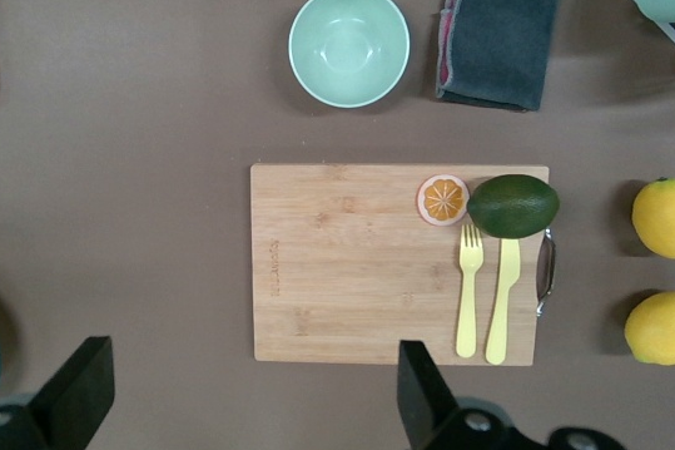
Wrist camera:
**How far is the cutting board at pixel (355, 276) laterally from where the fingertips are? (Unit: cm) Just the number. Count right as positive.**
+8.7

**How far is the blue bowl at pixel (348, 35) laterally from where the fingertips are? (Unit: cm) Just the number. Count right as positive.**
+7.5

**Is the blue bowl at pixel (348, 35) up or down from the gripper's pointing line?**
up

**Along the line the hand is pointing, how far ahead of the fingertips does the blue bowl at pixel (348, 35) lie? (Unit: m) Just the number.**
0.382

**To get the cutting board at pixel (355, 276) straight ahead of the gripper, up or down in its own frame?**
down

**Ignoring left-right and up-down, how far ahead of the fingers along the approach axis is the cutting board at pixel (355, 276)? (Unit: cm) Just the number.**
39.1

